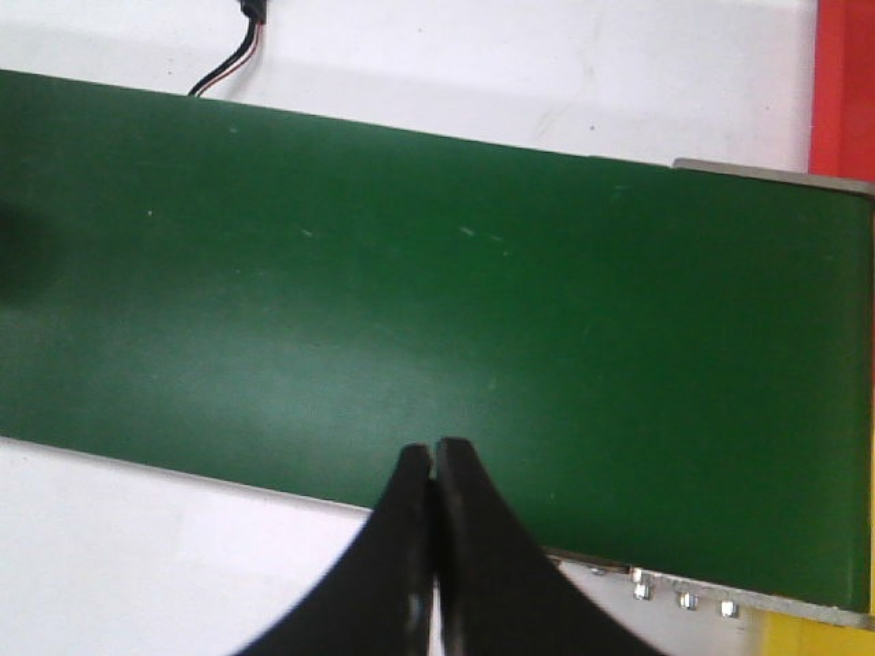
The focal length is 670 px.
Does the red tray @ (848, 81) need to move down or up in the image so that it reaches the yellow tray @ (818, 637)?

Down

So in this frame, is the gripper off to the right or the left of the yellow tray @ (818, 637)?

Left

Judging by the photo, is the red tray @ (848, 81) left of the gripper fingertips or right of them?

Right

